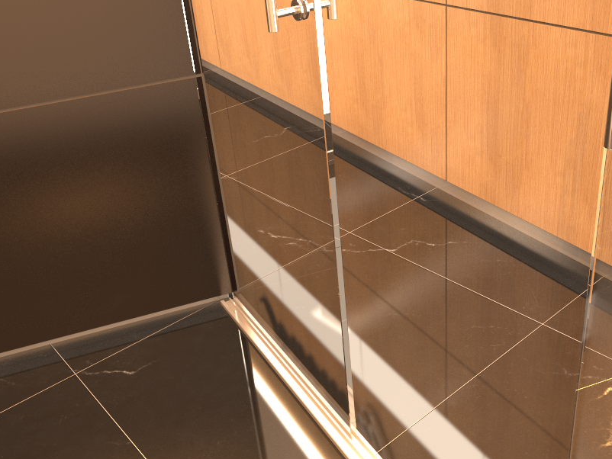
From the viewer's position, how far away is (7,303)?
2.40 meters

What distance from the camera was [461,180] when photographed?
3148 millimetres

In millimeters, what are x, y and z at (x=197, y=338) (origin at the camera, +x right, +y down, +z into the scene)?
(-404, 406, 2528)

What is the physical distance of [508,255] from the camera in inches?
111

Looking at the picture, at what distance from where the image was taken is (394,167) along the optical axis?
12.1 feet

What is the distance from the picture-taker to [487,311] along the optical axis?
8.23 feet

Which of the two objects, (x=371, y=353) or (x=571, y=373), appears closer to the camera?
(x=571, y=373)

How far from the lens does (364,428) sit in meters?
2.07

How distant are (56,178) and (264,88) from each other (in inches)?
35.3

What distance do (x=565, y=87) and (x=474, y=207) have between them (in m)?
0.89

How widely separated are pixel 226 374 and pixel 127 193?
2.35 feet

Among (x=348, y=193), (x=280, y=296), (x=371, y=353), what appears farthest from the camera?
(x=348, y=193)

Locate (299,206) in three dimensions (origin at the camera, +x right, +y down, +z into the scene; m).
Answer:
(-0.02, -0.06, 1.81)

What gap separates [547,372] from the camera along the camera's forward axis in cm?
220

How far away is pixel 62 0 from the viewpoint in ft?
6.64

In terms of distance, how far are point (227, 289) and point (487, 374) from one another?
3.38ft

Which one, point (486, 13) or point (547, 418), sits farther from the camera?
point (486, 13)

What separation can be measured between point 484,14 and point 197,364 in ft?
5.73

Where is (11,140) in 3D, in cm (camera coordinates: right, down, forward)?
(-94, -29, 216)

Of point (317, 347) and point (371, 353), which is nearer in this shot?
point (317, 347)

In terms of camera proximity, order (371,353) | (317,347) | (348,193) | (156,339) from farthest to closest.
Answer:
(348,193) → (156,339) → (371,353) → (317,347)

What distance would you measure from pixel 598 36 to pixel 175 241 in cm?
163

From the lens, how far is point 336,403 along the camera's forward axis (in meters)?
2.03
